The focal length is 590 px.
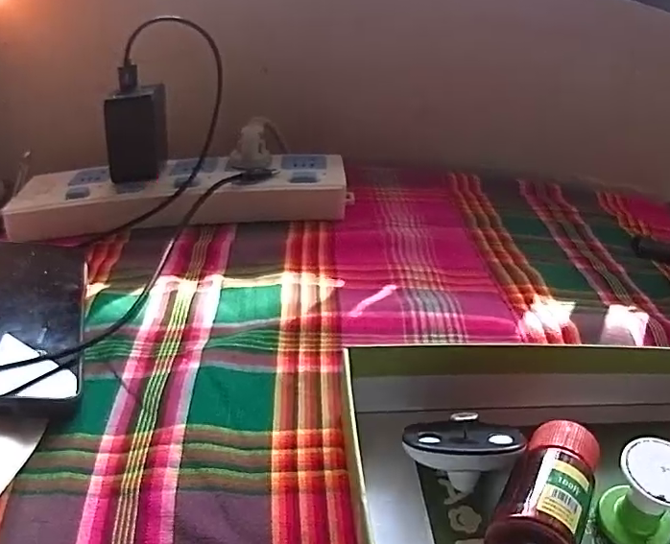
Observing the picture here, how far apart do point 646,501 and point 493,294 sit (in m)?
0.185

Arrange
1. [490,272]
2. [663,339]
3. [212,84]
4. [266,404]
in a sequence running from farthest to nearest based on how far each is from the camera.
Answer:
[212,84] → [490,272] → [663,339] → [266,404]

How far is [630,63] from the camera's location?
478 millimetres

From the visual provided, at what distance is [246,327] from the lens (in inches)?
11.78

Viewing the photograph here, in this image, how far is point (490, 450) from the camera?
0.631ft

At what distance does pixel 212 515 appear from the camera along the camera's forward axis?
0.196m

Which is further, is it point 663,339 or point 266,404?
point 663,339

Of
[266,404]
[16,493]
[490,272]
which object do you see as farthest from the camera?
[490,272]

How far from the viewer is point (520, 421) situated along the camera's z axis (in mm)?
245

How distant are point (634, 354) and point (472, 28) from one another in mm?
349

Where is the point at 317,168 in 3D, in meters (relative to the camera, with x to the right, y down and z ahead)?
(-0.015, -0.078, 0.439)

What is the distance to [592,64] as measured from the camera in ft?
1.582

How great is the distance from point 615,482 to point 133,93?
0.385 m

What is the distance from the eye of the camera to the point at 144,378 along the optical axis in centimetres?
26.4

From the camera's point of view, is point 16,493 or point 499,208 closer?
point 16,493

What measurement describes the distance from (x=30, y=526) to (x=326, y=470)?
121 mm

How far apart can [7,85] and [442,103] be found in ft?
1.351

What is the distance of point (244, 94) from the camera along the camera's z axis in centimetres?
50.9

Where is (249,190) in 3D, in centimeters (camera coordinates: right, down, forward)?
(-6.0, -5.8, 40.5)

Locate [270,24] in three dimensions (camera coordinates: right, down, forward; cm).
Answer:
(-6.3, -21.7, 48.3)

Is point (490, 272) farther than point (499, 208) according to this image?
No

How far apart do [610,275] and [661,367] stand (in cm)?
14.9

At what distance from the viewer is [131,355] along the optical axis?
280 mm
